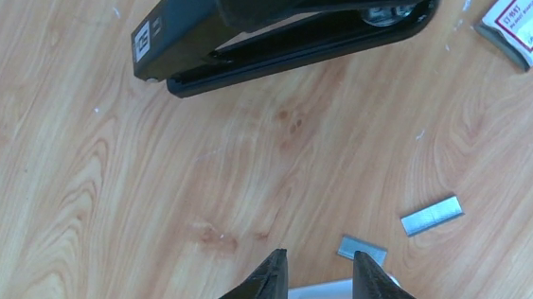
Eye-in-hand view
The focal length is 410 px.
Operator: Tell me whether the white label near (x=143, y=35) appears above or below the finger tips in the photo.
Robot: above
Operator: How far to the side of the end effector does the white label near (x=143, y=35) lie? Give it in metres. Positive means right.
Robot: -0.086
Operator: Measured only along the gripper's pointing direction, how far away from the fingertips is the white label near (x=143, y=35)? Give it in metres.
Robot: 0.110
